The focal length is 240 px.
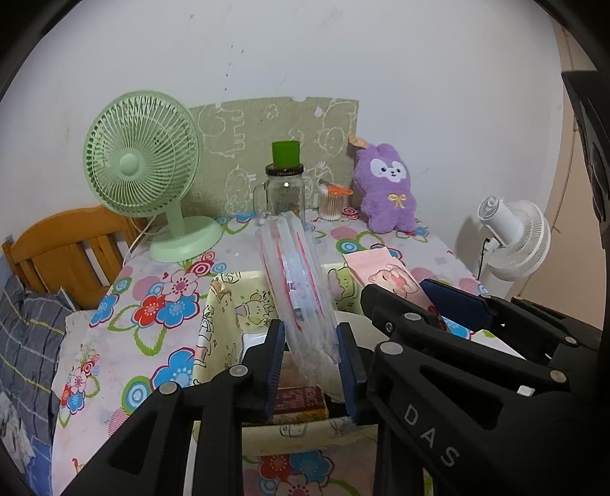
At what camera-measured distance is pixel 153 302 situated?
0.32m

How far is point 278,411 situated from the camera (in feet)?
0.43

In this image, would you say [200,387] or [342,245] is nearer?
[200,387]

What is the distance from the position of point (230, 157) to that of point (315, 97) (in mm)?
240

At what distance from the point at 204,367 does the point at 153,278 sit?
309 mm

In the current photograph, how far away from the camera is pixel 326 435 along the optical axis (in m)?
0.11

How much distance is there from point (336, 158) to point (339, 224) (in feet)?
0.55

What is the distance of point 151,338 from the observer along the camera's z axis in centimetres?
26.2

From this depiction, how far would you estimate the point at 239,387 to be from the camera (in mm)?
70

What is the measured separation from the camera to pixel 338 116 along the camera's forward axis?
0.46m

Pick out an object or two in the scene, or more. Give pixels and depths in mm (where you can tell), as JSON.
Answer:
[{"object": "wipes", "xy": [385, 271], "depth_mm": 142}, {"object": "white fan", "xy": [511, 237]}, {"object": "wooden chair", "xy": [65, 244]}, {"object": "clear plastic pack", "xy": [297, 286]}, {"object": "yellow cartoon-print fabric basket", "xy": [219, 332], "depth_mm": 191}, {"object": "green lid", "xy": [286, 154], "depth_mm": 383}]

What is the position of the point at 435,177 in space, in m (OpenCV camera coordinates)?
(0.380, -0.263, 0.586)

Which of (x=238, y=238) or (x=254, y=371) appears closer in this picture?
(x=254, y=371)

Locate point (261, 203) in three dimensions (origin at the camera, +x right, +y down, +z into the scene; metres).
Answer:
(-0.112, -0.155, 0.553)

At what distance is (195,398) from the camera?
0.212ft

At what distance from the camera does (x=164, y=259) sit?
1.326 feet

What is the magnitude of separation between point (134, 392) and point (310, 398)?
227 mm

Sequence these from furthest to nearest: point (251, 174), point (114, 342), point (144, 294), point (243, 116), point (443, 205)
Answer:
point (443, 205), point (251, 174), point (243, 116), point (144, 294), point (114, 342)
